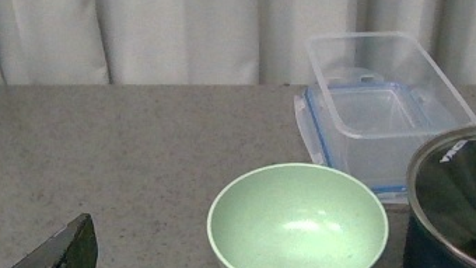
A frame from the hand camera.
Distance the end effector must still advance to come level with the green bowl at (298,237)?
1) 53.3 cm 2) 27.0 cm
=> 2
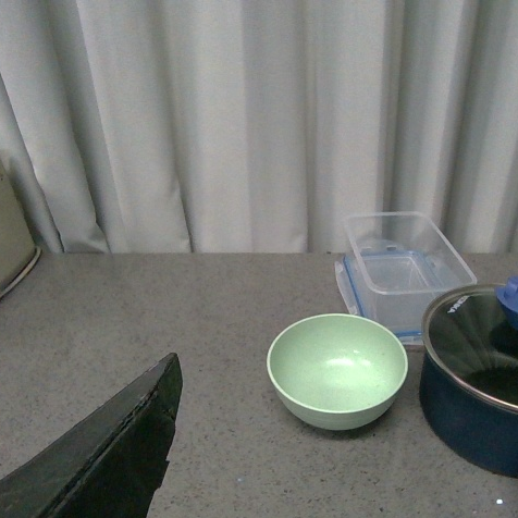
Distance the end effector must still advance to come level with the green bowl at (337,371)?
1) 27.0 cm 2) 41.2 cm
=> 1
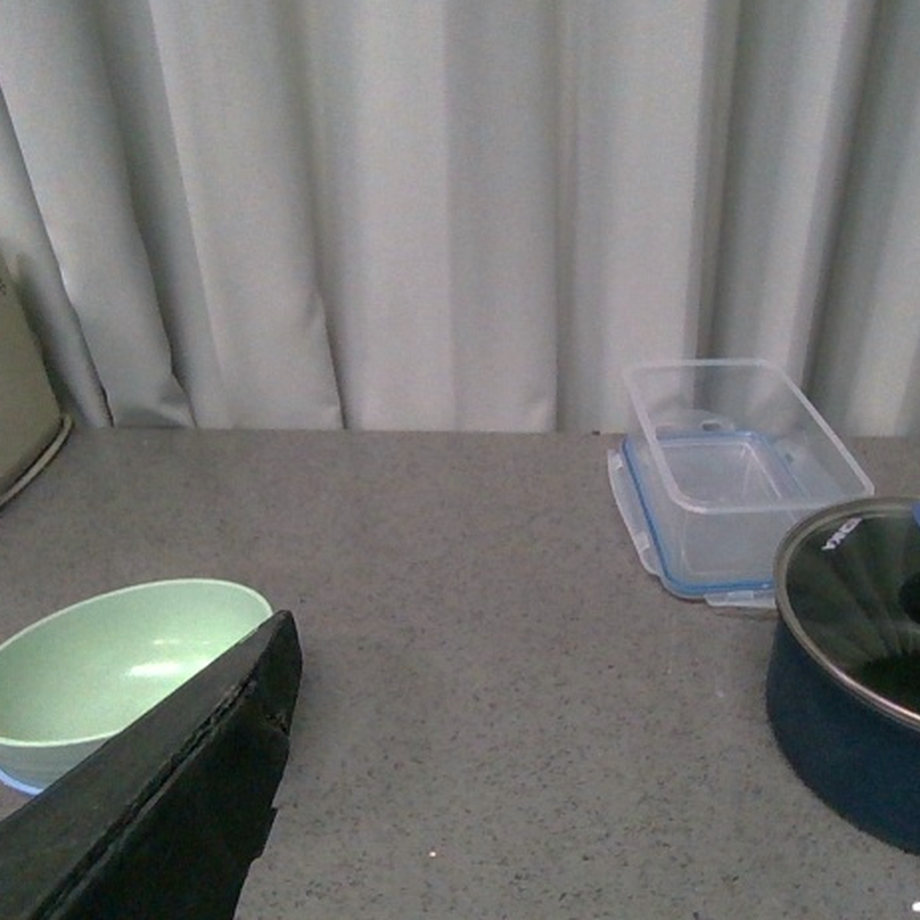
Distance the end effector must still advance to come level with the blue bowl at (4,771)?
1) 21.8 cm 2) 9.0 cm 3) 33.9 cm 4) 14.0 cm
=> 4
